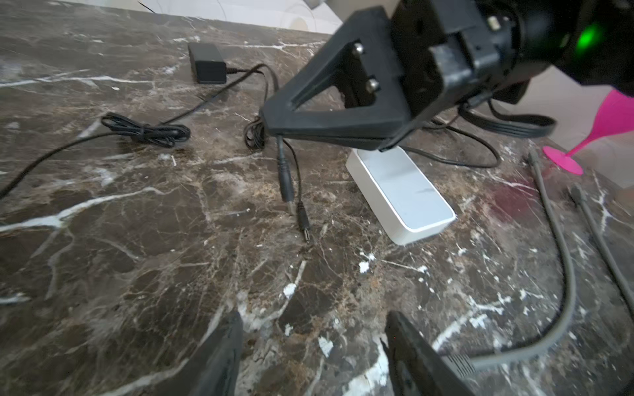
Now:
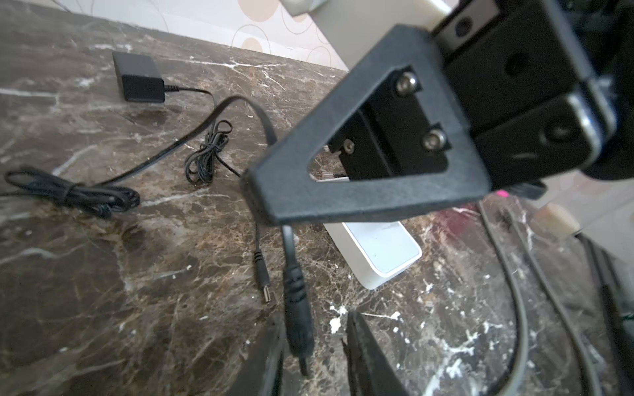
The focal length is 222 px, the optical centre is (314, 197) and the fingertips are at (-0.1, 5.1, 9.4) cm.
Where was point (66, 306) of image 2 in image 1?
[171, 225]
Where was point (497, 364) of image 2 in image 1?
[528, 327]
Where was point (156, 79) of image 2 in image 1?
[220, 63]
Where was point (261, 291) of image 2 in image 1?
[302, 233]
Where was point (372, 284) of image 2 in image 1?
[402, 240]
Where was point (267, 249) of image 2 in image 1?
[308, 203]
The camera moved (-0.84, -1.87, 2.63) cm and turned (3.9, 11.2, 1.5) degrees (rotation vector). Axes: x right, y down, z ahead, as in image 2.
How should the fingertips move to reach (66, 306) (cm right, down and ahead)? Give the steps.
In image 1: (171, 225)
Lens distortion: small
With the camera's turn undone = (171, 225) rotated by (-3.9, -11.2, -1.5) degrees = (98, 252)
Parallax in y = 252 - 306 = -54 px
Pixels from centre = 252 - 197 = 55 px
Depth = (focal length × move down - pixels from centre × move ahead) / parallax = (222 × (-1.87) - 55 × 2.63) / (-54) = (-415.14 - 144.65) / (-54) = -559.79 / (-54) = 10.4 cm
Right of the camera ≈ -11.7 cm
Down from the camera ≈ 4.8 cm
Offset = (right, down, depth) - fingertips = (-11.7, 4.8, 10.4) - (-0.1, 5.1, 9.4) = (-11.6, -0.3, 1.0) cm
Between the fingers? no
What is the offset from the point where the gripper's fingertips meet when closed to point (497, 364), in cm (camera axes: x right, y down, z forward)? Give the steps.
In image 1: (528, 327)
Lens distortion: small
With the camera's turn undone = (528, 327) rotated by (-3.9, -11.2, -1.5) degrees = (466, 322)
Parallax in y = 322 - 364 = -42 px
Pixels from centre = 322 - 197 = 125 px
Depth = (focal length × move down - pixels from centre × move ahead) / parallax = (222 × (-1.87) - 125 × 2.63) / (-42) = (-415.14 - 328.75) / (-42) = -743.89 / (-42) = 17.7 cm
Right of the camera ≈ 14.7 cm
Down from the camera ≈ 12.4 cm
Offset = (right, down, depth) - fingertips = (14.7, 12.4, 17.7) - (-0.1, 5.1, 9.4) = (14.8, 7.3, 8.3) cm
Between the fingers? no
